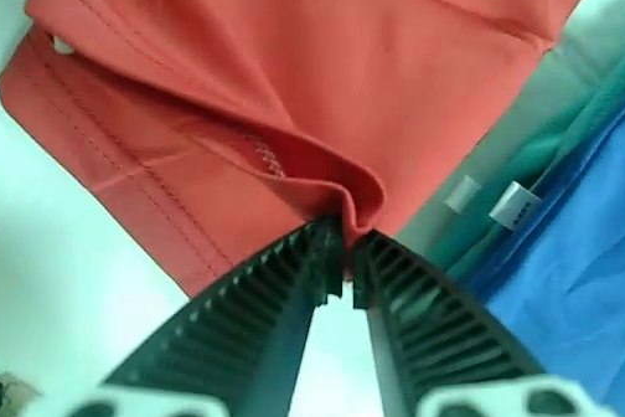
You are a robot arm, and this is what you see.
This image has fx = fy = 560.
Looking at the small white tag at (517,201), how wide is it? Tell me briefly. Roughly 0.010 m.
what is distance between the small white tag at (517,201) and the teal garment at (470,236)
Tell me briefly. Around 0.022 m.
